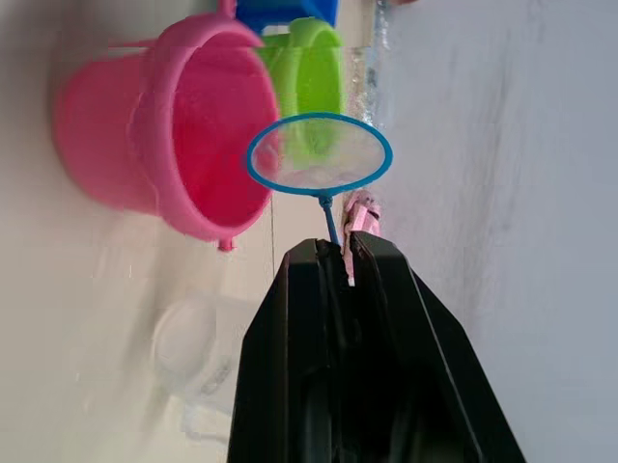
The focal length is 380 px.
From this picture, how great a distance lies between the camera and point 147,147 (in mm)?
154

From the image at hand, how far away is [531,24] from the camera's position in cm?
66.9

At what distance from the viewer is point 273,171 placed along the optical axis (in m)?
0.183

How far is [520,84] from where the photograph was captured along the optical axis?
2.284ft

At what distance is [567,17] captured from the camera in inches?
25.18

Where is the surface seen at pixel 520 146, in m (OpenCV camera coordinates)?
(0.405, -0.158, 0.715)

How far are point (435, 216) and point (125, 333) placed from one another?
2.249 ft

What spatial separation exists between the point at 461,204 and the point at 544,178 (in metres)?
0.156

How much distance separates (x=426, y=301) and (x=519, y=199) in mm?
777

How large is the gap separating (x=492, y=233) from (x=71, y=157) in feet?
2.552

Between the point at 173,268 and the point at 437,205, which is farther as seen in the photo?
the point at 437,205

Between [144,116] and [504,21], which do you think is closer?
[144,116]

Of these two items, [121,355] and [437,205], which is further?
[437,205]

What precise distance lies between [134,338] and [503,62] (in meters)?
0.767

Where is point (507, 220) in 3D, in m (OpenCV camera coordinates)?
(0.396, -0.018, 0.747)

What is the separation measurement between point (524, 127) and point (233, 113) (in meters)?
0.677

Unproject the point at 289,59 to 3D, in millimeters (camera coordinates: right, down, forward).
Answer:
(-12, -107, 237)

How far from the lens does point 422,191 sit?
2.656 feet

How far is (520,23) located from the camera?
68.4 centimetres

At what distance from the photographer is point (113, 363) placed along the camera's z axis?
0.260 metres

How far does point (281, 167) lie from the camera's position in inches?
7.43

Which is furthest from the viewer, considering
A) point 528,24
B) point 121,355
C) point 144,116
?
point 528,24

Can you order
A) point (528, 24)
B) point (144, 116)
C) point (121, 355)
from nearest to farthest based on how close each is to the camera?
point (144, 116)
point (121, 355)
point (528, 24)
